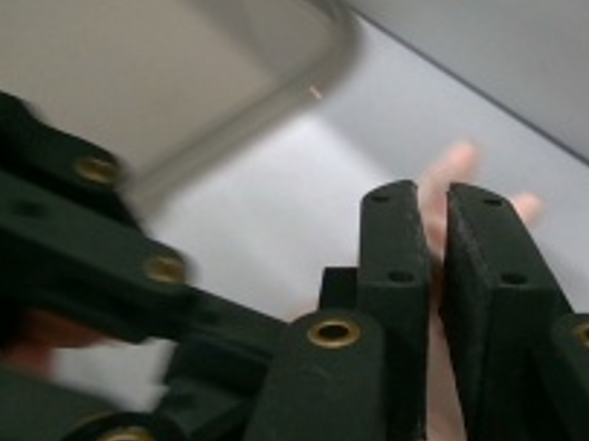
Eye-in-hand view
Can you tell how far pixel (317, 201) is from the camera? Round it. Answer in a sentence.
Pixel (317, 201) lies at roughly 20 centimetres from the camera.
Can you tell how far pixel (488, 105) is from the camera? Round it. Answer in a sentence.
Pixel (488, 105) lies at roughly 20 centimetres from the camera.
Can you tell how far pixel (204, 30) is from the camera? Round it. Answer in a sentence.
Pixel (204, 30) lies at roughly 26 centimetres from the camera.
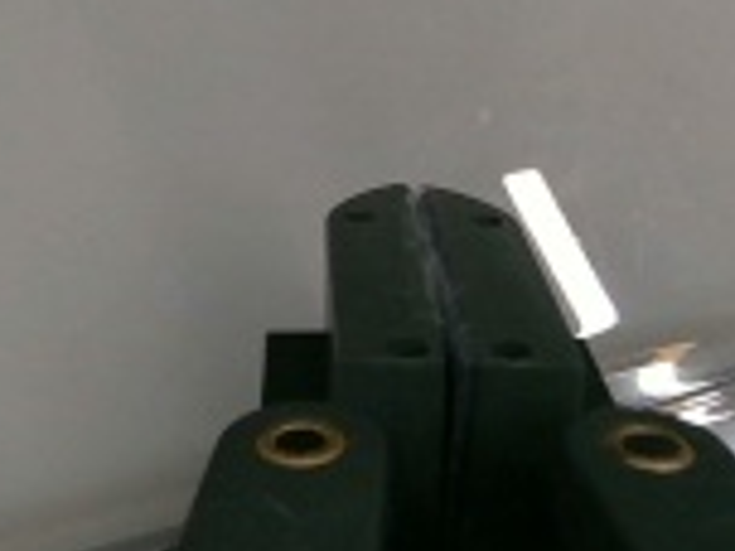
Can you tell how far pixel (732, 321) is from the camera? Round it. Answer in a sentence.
Pixel (732, 321) lies at roughly 13 centimetres from the camera.
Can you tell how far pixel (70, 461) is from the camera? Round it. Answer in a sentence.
Pixel (70, 461) lies at roughly 11 centimetres from the camera.
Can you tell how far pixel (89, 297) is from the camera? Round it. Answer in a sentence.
Pixel (89, 297) lies at roughly 12 centimetres from the camera.
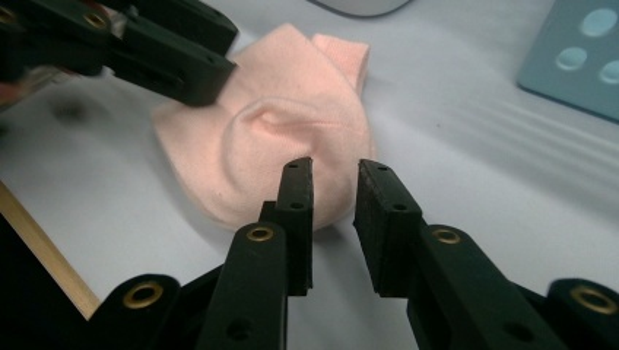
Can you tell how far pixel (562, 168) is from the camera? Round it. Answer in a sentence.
Pixel (562, 168) lies at roughly 12 centimetres from the camera.
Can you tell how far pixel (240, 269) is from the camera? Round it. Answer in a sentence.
Pixel (240, 269) lies at roughly 5 centimetres from the camera.
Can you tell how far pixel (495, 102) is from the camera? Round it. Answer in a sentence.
Pixel (495, 102) lies at roughly 14 centimetres from the camera.
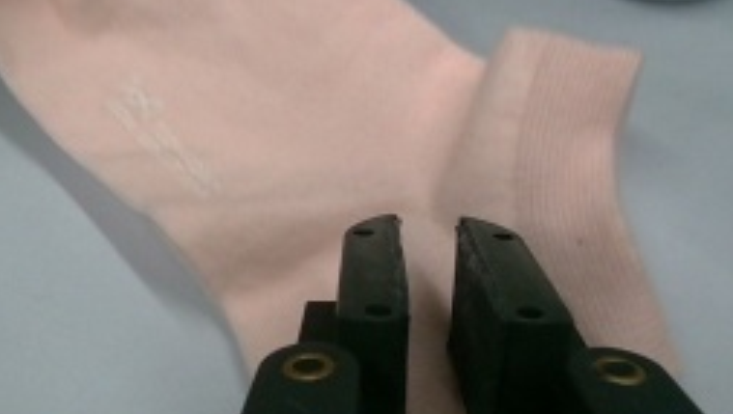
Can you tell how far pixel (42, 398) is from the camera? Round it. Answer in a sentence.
Pixel (42, 398) lies at roughly 12 centimetres from the camera.
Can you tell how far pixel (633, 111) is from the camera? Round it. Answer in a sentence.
Pixel (633, 111) lies at roughly 15 centimetres from the camera.
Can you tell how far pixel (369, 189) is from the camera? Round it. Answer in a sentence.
Pixel (369, 189) lies at roughly 12 centimetres from the camera.
